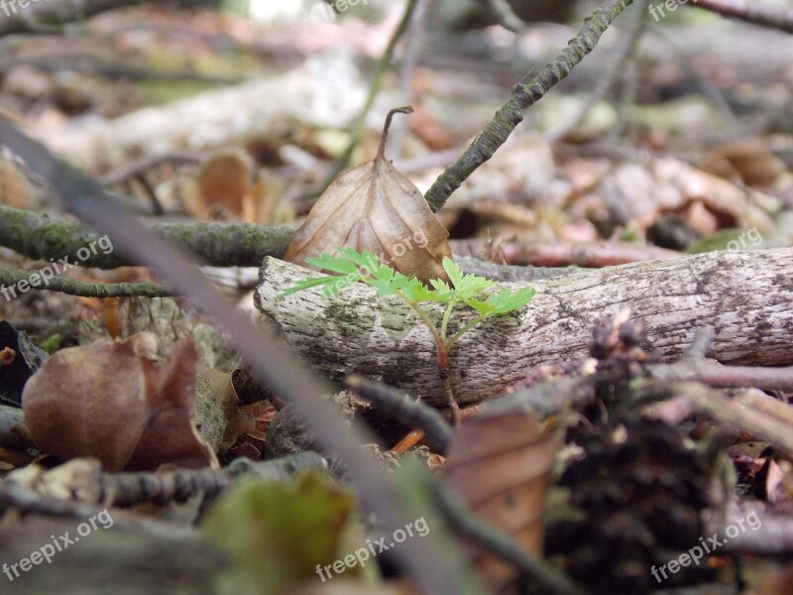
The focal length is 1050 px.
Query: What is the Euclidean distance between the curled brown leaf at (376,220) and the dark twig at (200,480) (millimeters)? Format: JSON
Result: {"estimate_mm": 112}
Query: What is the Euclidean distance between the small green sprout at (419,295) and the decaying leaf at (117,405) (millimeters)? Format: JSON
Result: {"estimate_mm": 75}
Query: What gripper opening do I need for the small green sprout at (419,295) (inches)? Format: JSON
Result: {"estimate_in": 2.2}
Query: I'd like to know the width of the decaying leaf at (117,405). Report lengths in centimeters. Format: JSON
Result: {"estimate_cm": 3.8}
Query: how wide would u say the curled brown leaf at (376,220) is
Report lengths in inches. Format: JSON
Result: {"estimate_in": 1.7}
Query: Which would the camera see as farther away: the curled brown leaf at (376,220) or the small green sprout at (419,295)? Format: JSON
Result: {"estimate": "curled brown leaf"}
